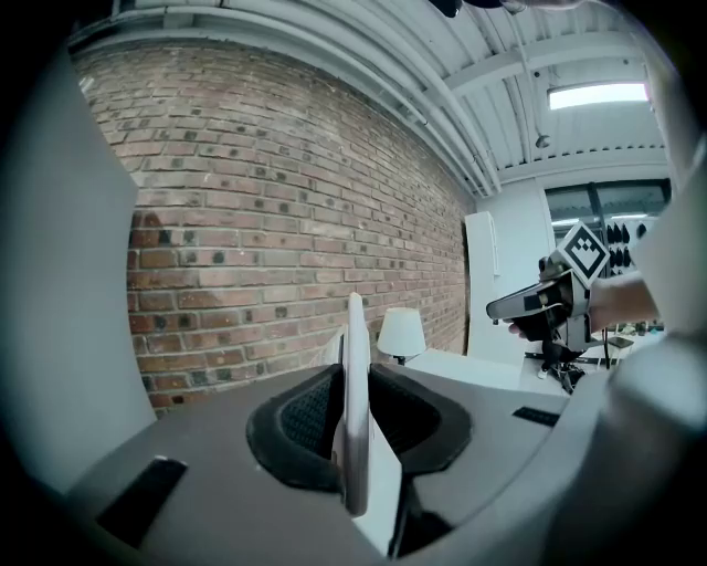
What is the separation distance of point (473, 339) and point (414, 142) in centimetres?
197.8

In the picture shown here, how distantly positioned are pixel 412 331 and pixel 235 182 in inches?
32.56

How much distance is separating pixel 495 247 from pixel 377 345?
5.470ft

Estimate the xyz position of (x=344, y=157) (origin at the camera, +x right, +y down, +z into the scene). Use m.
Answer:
(-0.048, -0.578, 0.671)

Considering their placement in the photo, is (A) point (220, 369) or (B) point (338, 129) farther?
(B) point (338, 129)

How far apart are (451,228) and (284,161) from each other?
4.839ft

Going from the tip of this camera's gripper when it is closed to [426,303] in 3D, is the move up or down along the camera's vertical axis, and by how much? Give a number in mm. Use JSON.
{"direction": "down", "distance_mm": 95}

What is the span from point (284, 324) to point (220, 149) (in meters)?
0.63

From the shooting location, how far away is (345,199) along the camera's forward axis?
0.67 meters

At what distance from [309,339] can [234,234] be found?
1.395 feet

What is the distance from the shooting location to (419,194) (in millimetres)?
1060

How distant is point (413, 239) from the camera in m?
0.98

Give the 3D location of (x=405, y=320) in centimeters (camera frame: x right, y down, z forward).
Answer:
(20.8, 15.6, 64.9)

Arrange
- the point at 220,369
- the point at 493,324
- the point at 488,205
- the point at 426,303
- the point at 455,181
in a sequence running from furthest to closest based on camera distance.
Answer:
the point at 488,205
the point at 455,181
the point at 493,324
the point at 426,303
the point at 220,369

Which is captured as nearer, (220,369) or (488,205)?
(220,369)

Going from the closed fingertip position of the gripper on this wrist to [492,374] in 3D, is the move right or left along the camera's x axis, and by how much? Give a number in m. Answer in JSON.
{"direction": "right", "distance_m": 0.693}

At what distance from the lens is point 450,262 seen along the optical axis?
1.34m

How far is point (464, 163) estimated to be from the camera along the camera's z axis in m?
1.47

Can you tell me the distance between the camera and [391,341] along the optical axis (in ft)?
2.11

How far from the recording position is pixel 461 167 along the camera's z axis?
149.0cm

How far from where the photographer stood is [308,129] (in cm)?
55.8

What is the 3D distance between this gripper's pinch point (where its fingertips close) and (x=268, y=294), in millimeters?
470

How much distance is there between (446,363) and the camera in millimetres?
852

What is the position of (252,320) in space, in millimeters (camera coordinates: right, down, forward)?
(-310, 117, 455)

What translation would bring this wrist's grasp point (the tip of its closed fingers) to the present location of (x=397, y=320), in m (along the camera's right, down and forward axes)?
(0.165, 0.104, 0.547)

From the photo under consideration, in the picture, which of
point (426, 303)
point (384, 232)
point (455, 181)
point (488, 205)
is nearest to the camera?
point (384, 232)

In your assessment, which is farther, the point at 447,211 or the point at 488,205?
the point at 488,205
